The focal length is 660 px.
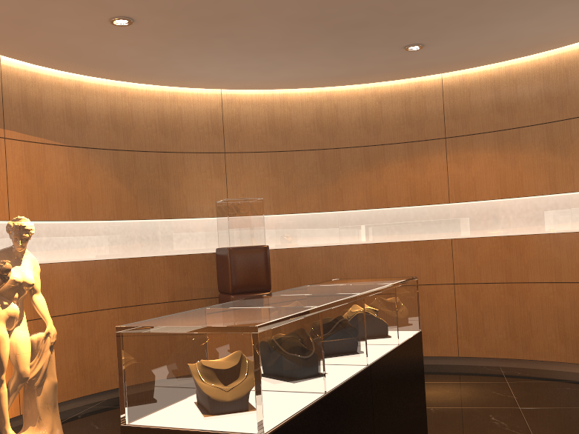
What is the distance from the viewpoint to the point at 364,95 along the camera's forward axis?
309 inches

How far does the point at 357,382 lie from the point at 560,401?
335cm

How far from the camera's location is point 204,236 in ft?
24.5

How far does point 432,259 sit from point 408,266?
0.95ft

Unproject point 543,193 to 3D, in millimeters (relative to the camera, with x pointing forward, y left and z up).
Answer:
(6976, -2659, 242)

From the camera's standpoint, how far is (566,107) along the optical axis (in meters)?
6.80

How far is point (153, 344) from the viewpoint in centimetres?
239

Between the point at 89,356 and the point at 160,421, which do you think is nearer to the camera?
the point at 160,421

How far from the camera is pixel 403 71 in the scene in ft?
23.9

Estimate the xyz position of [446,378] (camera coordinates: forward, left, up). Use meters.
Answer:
(6.82, -1.63, -1.69)

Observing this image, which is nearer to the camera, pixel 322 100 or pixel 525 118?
pixel 525 118

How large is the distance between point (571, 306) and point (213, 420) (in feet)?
18.0

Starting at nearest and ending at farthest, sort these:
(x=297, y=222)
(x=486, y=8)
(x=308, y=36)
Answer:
(x=486, y=8) < (x=308, y=36) < (x=297, y=222)

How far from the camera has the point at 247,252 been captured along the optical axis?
6.76 metres

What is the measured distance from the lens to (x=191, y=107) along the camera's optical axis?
24.6 ft

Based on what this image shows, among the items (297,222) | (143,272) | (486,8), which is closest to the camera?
(486,8)

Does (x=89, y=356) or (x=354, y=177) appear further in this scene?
(x=354, y=177)

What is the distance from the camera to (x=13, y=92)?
602 cm

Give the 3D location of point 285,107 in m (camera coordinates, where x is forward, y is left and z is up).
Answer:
(7.85, 0.05, 1.30)

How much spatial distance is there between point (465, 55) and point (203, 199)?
3.21 m

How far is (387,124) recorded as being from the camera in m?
7.78

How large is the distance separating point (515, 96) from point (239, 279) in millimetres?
3548

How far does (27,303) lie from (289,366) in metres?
4.27
